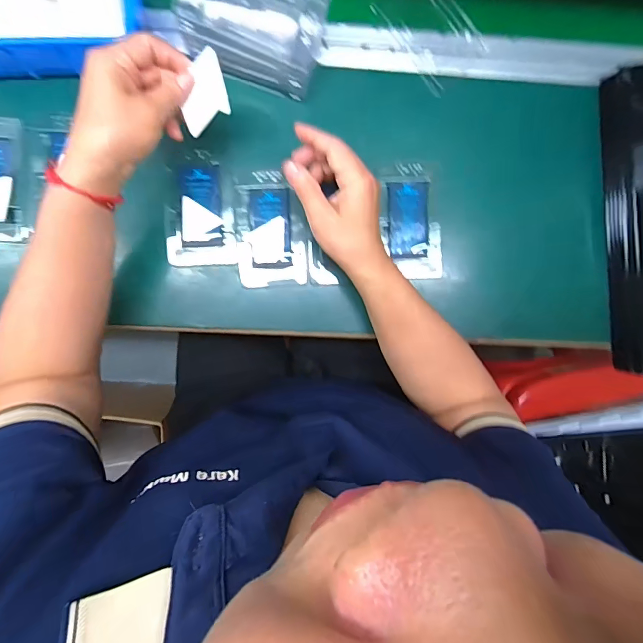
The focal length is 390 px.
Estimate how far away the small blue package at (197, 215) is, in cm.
43.1
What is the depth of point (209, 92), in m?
0.34
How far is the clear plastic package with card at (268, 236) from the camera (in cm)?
43.9
